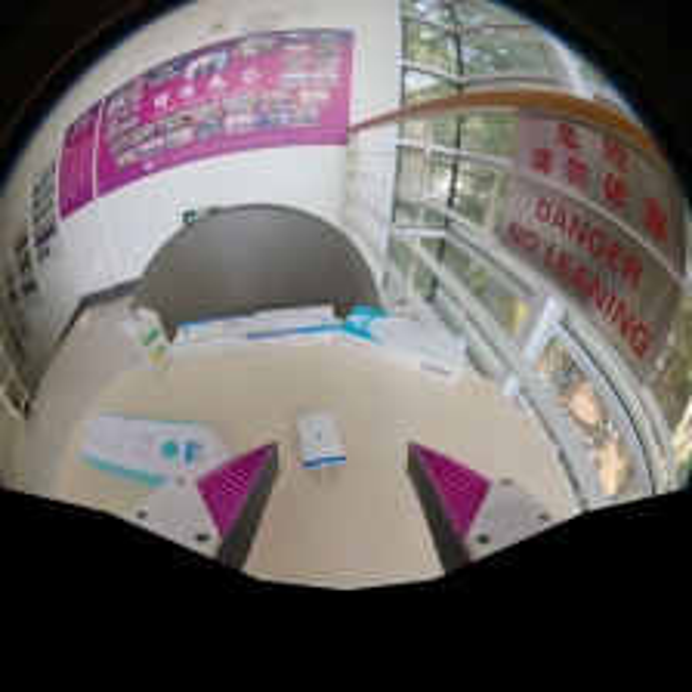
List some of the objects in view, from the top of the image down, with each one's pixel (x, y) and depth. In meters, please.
1. white metal railing: [366, 223]; 2.053 m
2. gray chair: [248, 257]; 0.859 m
3. white medicine box: [307, 325]; 0.338 m
4. white medicine box: [208, 335]; 0.320 m
5. white medicine box: [146, 338]; 0.254 m
6. white medicine box: [427, 350]; 0.309 m
7. white power strip: [131, 446]; 0.175 m

